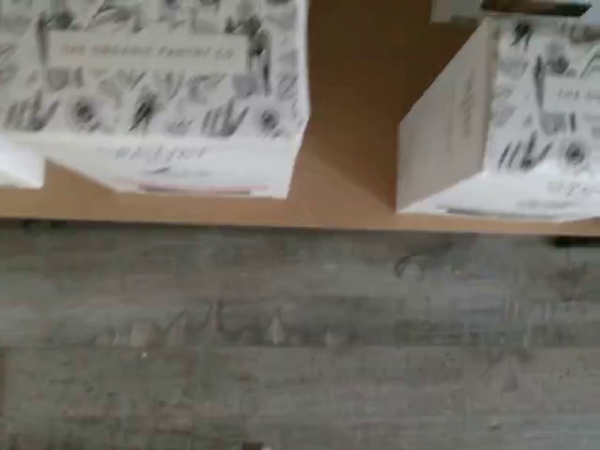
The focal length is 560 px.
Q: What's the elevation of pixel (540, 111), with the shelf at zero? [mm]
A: 187
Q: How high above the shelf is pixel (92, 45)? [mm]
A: 183
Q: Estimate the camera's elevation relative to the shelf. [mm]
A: 406
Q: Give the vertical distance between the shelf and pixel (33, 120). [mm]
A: 182
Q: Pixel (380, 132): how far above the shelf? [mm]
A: 0
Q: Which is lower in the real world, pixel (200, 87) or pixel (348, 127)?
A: pixel (348, 127)
